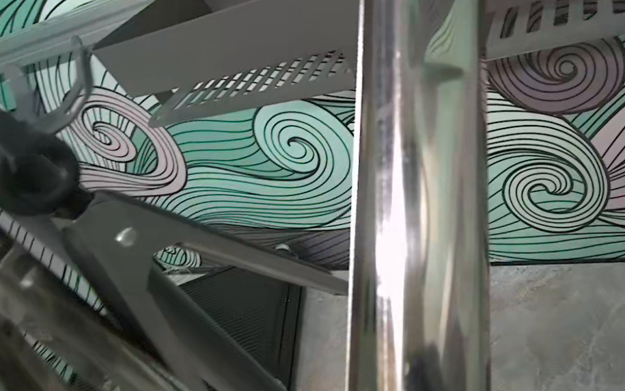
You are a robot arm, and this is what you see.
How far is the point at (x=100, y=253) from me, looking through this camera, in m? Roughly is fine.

0.17m

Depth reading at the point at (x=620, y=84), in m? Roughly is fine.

0.35m

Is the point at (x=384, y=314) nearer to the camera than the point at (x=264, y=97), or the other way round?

the point at (x=384, y=314)

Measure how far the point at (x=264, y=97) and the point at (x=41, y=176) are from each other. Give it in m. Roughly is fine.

0.15m

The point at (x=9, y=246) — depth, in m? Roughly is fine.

0.16m

